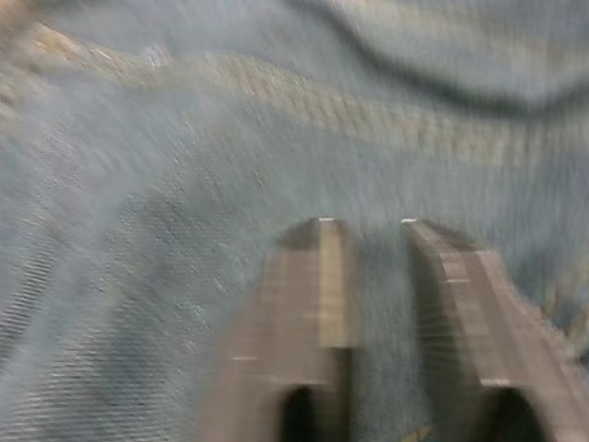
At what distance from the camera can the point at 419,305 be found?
0.078 meters

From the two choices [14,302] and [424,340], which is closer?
[424,340]

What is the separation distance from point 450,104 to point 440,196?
3.3cm

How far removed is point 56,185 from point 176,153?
0.033m

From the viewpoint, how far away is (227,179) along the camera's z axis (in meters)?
0.135

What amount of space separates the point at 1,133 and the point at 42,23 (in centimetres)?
5.3

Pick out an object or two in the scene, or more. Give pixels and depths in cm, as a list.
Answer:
- denim shorts [123, 310]: 11.4 cm

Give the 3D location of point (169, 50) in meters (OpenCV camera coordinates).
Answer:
(-0.043, -0.059, 0.179)

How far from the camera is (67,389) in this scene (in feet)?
0.344

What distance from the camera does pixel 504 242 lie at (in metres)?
0.113

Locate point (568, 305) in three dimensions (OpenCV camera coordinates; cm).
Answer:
(5.5, 1.7, 9.6)

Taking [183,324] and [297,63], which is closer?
[183,324]

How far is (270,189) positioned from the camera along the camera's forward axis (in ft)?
0.436

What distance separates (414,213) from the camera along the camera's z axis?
0.407ft

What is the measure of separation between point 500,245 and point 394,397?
0.149 ft

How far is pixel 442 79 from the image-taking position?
5.87 inches

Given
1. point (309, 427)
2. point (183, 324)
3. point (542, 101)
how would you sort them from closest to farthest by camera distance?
1. point (309, 427)
2. point (183, 324)
3. point (542, 101)

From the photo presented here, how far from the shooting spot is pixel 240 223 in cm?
12.7
